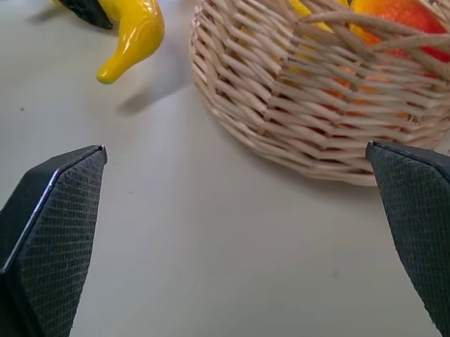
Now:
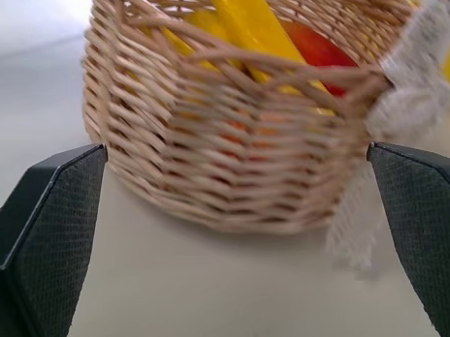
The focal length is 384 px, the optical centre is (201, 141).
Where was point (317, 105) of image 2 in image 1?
[423, 68]
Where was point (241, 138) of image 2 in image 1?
[344, 94]
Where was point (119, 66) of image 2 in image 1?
[236, 21]
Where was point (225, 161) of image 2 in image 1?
[325, 113]
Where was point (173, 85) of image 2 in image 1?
[287, 42]
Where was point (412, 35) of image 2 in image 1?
out of view
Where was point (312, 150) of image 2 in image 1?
[410, 110]
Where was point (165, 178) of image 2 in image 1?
[265, 125]
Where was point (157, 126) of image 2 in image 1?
[266, 78]
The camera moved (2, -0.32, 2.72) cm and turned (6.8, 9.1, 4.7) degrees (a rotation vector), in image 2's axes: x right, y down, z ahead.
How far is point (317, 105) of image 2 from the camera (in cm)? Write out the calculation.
Match in image 1: (423, 68)
Lens distortion: small
Corrected for the turn = (423, 68) rotated by (-6.8, -9.1, -4.7) degrees = (341, 104)
Disparity in x = 341 - 317 = 24 px
Pixels from centre = 341 - 201 = 140 px
Depth = (focal length × move right - pixels from centre × move ahead) / disparity = (384 × 2 - 140 × 2.72) / 24 = (768 - 380.8) / 24 = 387.2 / 24 = 16.1 cm
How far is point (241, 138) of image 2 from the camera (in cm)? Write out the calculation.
Match in image 1: (344, 94)
Lens distortion: small
Corrected for the turn = (344, 94) rotated by (-6.8, -9.1, -4.7) degrees = (275, 132)
Disparity in x = 275 - 241 = 34 px
Pixels from centre = 275 - 201 = 74 px
Depth = (focal length × move right - pixels from centre × move ahead) / disparity = (384 × 2 - 74 × 2.72) / 34 = (768 - 201.28) / 34 = 566.72 / 34 = 16.7 cm
